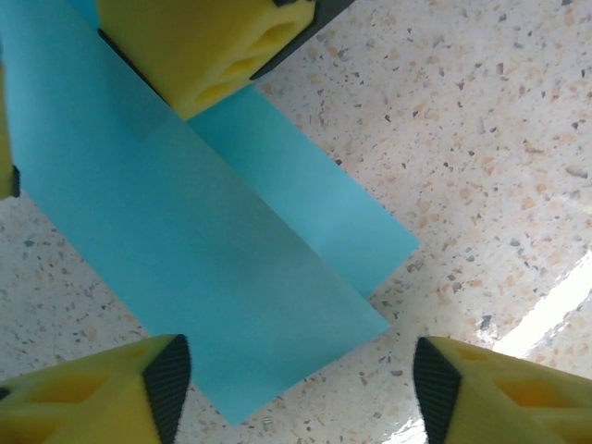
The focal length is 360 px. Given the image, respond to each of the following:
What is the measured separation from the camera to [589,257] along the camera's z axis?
0.111m

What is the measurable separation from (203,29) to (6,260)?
6.14 inches

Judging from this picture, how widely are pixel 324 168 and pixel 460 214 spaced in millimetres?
48

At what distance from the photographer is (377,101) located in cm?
12.3

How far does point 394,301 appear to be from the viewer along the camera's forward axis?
124 millimetres

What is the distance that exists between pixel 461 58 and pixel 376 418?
12.6 centimetres

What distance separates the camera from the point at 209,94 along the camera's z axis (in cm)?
8.6

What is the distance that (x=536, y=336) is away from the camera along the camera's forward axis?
11.4 cm

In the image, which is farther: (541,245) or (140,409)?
(541,245)

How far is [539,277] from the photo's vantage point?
0.114 m

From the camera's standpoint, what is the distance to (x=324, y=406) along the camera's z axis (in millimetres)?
130

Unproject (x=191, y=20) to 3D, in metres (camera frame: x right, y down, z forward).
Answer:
(-0.019, -0.037, 0.066)

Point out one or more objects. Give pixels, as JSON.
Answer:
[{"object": "paper", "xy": [214, 251]}]

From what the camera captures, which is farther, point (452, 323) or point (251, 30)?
point (452, 323)

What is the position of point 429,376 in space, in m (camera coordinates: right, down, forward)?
(0.031, 0.036, 0.083)

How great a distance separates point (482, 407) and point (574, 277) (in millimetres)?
77

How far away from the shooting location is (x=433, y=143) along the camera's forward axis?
0.393ft
